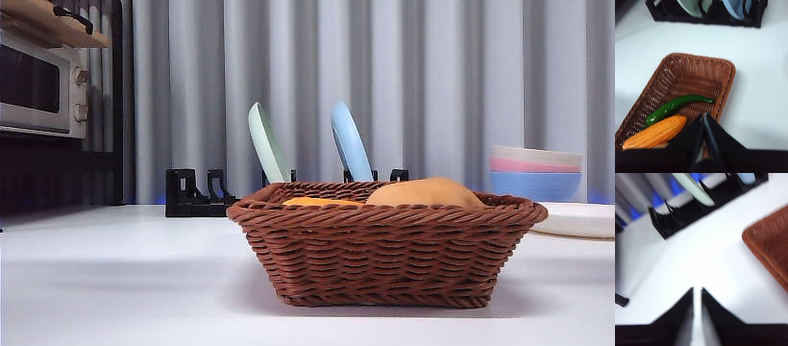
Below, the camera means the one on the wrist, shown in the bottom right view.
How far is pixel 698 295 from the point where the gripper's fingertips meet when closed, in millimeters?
282

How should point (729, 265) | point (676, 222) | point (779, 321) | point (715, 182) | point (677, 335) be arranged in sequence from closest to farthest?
1. point (677, 335)
2. point (779, 321)
3. point (729, 265)
4. point (676, 222)
5. point (715, 182)

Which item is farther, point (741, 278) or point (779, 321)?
point (741, 278)

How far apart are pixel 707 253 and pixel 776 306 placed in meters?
0.22

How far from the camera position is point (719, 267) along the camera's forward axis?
431mm

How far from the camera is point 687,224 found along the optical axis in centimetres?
56.6

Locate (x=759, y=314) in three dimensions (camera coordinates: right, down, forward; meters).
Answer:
(0.117, 0.111, 0.336)

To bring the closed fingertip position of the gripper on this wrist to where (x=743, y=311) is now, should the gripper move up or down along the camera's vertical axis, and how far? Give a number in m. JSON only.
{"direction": "down", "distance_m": 0.083}

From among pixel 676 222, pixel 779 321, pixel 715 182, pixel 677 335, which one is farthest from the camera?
pixel 715 182

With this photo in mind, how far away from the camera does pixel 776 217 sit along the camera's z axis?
38.8 centimetres

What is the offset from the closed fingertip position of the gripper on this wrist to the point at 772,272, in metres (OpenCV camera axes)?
(0.135, -0.003, 0.176)

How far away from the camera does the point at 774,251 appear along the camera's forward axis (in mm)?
392

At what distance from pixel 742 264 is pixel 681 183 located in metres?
0.28

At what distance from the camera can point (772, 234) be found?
16.12 inches

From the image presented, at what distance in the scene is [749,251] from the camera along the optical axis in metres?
0.43

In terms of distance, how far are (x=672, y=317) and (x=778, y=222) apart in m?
0.39

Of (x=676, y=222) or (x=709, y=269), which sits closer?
(x=709, y=269)

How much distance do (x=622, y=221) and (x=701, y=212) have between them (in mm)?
366

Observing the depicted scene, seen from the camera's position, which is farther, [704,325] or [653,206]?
[653,206]

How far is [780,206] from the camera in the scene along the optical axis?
0.47 m

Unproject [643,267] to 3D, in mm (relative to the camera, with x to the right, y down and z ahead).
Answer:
(-191, 26, 534)

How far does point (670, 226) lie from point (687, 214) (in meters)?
0.08

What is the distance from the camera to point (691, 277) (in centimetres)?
44.5

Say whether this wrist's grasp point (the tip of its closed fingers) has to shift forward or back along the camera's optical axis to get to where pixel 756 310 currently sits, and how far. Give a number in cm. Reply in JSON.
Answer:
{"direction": "forward", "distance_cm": 21.0}

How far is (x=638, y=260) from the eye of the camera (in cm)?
56.0

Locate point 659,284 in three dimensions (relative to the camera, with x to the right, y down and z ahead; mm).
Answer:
(-120, 73, 468)

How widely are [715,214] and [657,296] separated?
0.33 m
